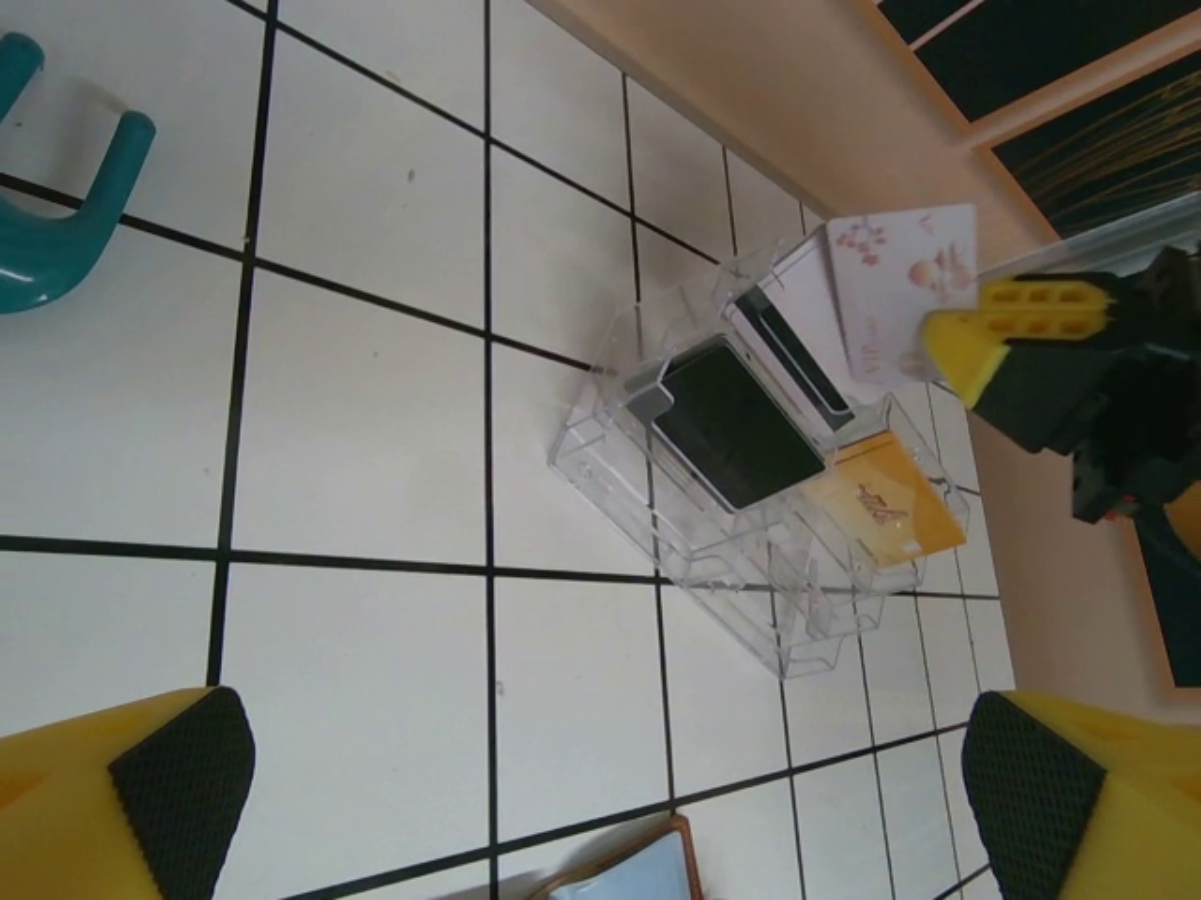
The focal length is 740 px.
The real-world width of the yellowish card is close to 2 in.
